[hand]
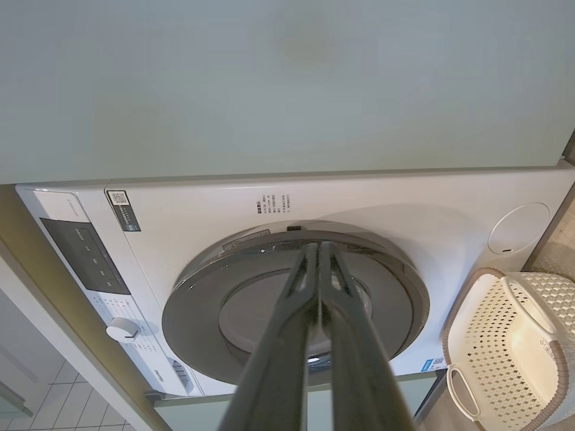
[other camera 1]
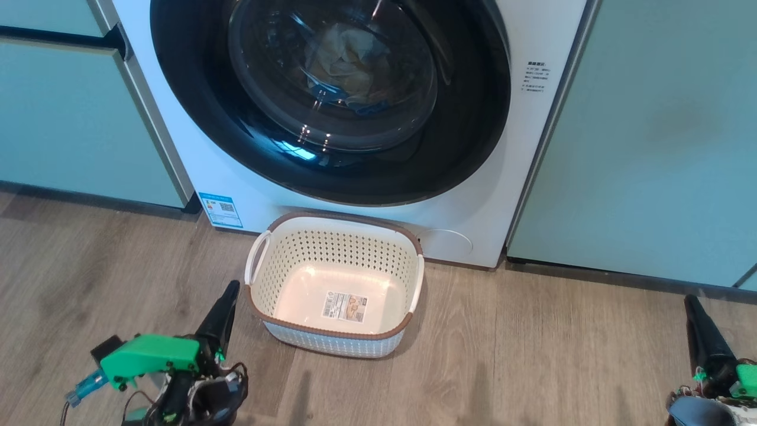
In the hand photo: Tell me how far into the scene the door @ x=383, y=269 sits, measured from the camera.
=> 17.0 inches
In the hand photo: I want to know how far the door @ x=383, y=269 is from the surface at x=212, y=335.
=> 12.7 inches
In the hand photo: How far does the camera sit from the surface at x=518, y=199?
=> 16.0 inches
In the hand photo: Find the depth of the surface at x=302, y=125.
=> 13.2 inches
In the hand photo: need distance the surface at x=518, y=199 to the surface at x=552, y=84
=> 6.7 inches
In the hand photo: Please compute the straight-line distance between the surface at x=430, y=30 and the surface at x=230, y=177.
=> 11.0 inches
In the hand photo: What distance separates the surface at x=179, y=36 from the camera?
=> 11.1 inches
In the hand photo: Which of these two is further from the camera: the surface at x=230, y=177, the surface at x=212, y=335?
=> The surface at x=212, y=335
